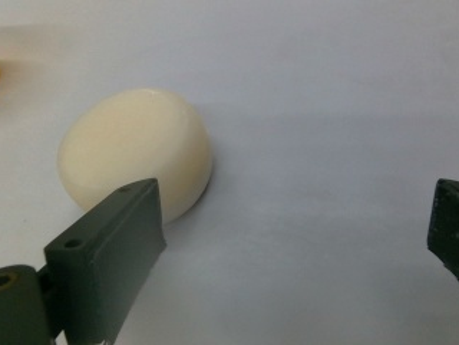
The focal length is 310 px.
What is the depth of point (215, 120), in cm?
18.5
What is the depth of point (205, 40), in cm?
22.7
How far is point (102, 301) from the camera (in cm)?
6.4
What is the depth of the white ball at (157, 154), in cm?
13.8
